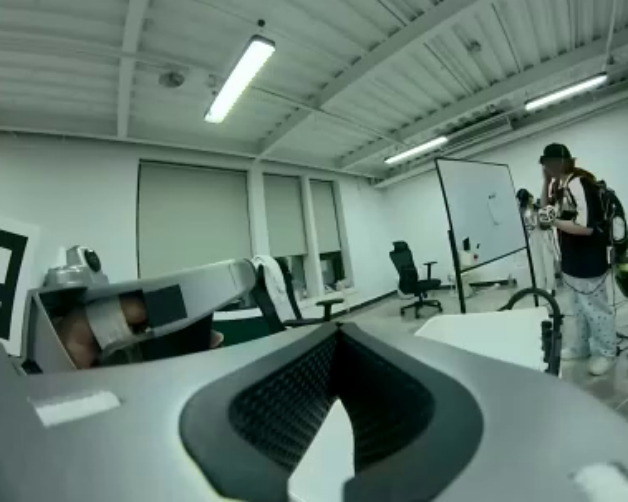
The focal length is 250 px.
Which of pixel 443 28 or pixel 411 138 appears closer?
pixel 443 28

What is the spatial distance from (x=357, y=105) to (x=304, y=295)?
9.764 feet

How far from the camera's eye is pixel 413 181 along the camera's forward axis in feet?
15.196

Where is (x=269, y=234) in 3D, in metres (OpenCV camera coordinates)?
(-0.701, -0.250, 3.929)

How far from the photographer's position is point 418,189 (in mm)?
4574

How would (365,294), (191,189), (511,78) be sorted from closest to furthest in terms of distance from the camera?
1. (511,78)
2. (191,189)
3. (365,294)

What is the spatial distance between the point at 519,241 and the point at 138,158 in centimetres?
439.2

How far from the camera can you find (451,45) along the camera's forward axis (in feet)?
5.428

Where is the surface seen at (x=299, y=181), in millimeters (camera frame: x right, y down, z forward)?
(-277, -1210, 4286)

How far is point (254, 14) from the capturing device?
4.317ft

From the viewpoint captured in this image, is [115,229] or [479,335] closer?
[479,335]

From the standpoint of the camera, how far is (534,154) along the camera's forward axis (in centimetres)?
293.5

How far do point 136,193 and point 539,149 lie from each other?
5886 mm

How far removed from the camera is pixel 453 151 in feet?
12.084

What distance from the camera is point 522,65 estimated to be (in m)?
1.780

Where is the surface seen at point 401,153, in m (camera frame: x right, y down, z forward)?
(1.422, -1.573, 3.696)

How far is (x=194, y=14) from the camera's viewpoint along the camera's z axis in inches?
48.45

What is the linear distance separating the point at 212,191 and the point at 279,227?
45.85 inches

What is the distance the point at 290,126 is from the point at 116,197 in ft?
7.552

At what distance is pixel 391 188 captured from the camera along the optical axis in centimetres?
507.7

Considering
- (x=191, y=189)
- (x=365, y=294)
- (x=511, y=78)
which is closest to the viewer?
(x=511, y=78)

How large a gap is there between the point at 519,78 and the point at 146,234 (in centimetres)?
498.9

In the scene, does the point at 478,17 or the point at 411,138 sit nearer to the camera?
the point at 478,17
